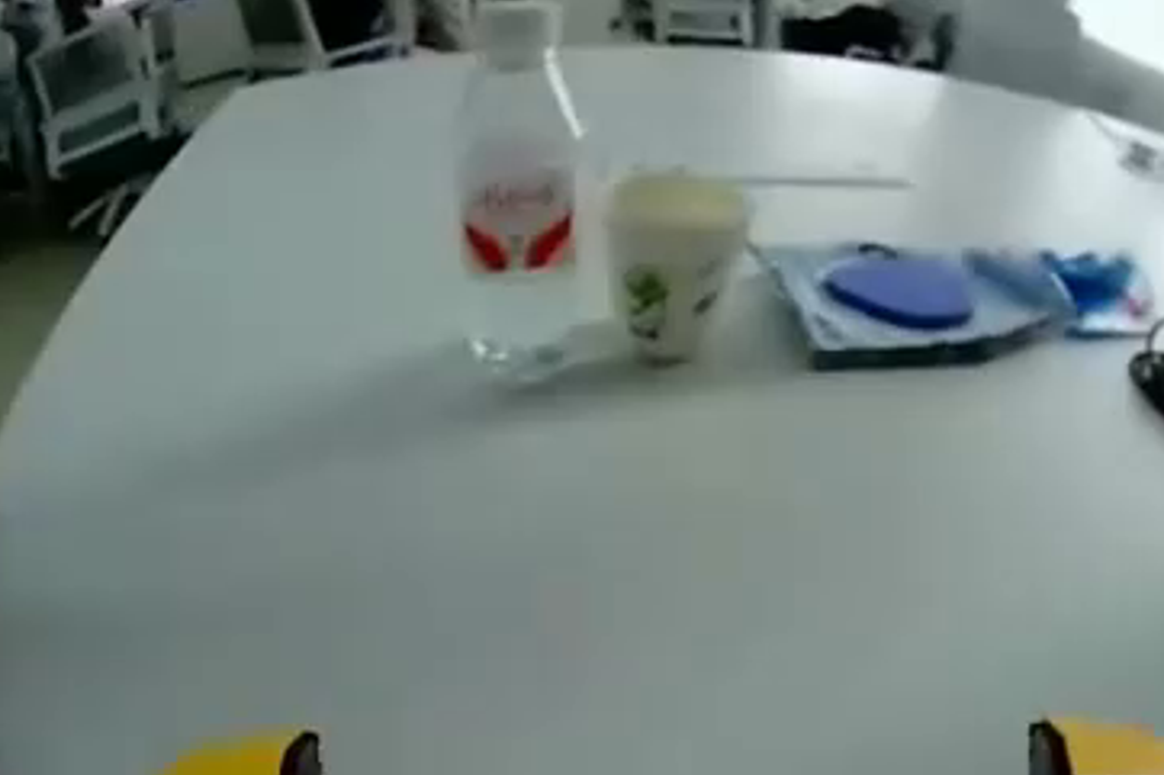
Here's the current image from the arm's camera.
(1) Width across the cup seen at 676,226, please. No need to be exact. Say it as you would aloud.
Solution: Two inches
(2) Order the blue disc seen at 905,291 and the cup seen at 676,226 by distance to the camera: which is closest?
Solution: The cup
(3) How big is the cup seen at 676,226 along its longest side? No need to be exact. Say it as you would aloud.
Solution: Four inches
